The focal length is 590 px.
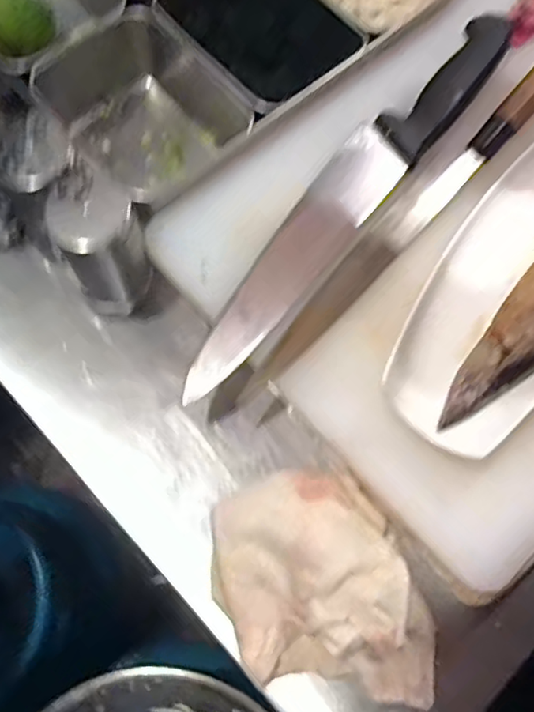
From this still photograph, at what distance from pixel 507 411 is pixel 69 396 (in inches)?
10.96

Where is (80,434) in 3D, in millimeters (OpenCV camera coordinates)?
(-125, 52, 391)

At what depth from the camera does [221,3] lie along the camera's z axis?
17.84 inches

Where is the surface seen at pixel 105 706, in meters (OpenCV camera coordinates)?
(-0.150, 0.324, 0.537)

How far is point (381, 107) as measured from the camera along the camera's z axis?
1.315 feet

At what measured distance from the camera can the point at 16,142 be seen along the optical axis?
34.2 cm

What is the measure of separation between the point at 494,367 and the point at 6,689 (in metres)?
0.61

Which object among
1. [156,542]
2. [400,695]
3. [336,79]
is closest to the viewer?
[400,695]

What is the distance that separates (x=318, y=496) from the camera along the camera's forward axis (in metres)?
0.33

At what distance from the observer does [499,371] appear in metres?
0.33

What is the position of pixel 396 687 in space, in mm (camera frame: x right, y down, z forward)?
(70, 178, 315)

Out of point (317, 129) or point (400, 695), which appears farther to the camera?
point (317, 129)

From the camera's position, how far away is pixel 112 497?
1.233 ft

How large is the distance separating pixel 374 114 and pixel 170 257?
0.555ft

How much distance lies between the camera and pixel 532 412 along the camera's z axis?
33.8 centimetres

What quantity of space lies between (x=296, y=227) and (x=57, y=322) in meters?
0.18

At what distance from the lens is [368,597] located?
31.9cm

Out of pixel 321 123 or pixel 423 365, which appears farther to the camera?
pixel 321 123

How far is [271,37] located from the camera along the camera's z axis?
17.85 inches

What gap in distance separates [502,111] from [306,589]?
0.34m

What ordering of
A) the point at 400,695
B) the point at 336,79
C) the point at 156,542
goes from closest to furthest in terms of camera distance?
the point at 400,695 < the point at 156,542 < the point at 336,79

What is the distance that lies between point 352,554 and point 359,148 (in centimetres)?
25.9
